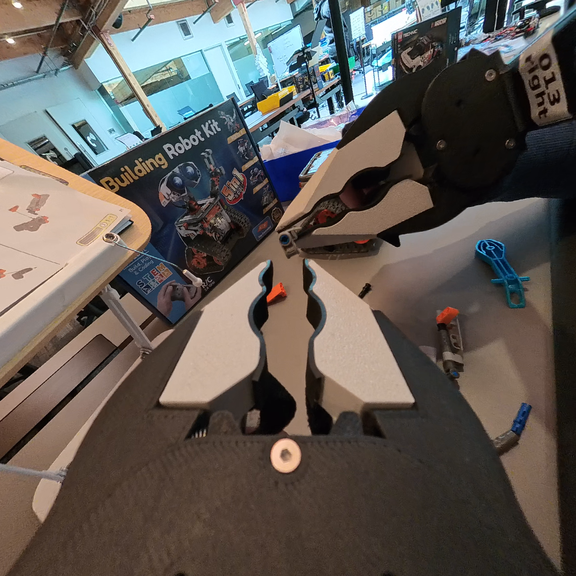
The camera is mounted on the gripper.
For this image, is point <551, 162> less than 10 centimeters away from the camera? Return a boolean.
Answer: False
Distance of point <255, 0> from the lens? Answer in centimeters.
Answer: I'd say 498.5 centimeters.
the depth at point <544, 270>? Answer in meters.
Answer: The depth is 0.240 meters.
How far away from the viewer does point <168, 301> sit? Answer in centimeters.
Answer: Maybe 38.0 centimeters.
